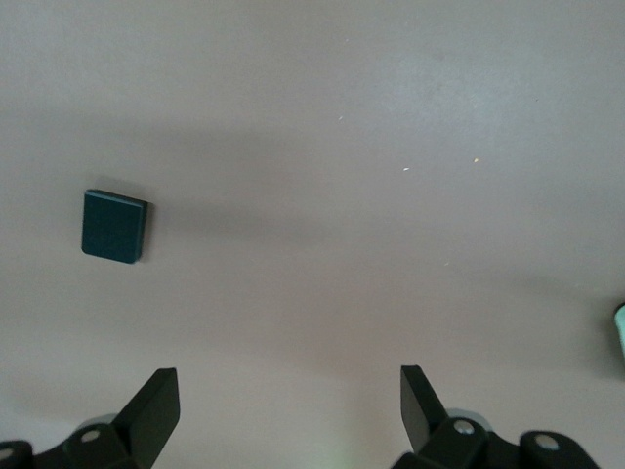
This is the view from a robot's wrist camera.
The real-world width of the phone is close to 75 millimeters.
The phone is at a depth of 465 millimeters.
